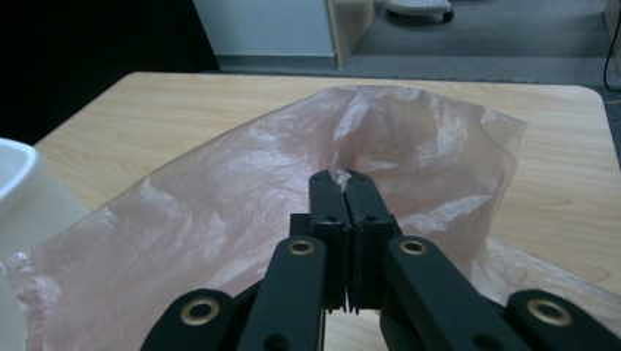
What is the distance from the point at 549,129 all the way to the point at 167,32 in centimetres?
154.6

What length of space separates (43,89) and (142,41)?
44.9 cm

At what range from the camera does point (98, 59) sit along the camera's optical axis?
4.564ft

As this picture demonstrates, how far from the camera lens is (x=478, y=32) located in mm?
1581

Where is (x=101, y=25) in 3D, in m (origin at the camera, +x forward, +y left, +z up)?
(1.338, 0.880, 0.641)

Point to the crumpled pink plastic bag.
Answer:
(242, 198)

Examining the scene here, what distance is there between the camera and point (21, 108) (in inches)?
49.72

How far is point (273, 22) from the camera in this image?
1.597 m

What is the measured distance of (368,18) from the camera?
1.852 meters

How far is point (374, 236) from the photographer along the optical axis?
78 mm

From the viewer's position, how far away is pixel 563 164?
0.298 metres

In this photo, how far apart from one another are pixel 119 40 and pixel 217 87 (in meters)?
1.167

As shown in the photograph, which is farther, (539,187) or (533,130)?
(533,130)

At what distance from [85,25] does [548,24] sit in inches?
81.92

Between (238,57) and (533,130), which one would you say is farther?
(238,57)

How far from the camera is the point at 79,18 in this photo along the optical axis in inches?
51.03

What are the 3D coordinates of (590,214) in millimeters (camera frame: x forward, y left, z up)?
(261, -233, -32)

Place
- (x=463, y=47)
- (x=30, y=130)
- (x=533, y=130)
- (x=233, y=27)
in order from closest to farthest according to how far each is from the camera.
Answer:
(x=533, y=130) < (x=30, y=130) < (x=463, y=47) < (x=233, y=27)
